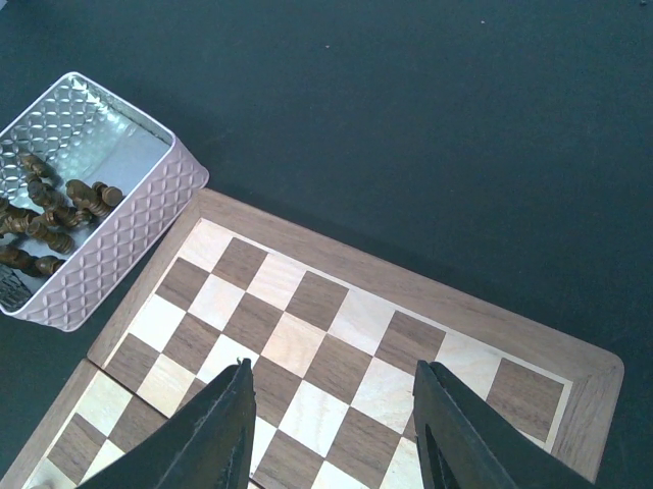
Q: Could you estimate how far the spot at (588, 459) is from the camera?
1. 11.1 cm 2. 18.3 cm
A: 2. 18.3 cm
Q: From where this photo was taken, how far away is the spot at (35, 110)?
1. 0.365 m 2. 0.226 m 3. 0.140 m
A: 1. 0.365 m
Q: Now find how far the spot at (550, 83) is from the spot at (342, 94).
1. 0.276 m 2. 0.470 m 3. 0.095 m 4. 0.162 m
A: 4. 0.162 m
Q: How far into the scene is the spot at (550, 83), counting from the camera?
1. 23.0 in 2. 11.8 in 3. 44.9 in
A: 2. 11.8 in
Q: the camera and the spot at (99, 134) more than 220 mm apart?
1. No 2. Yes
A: 2. Yes
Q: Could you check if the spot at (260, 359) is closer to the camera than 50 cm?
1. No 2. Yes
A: 2. Yes
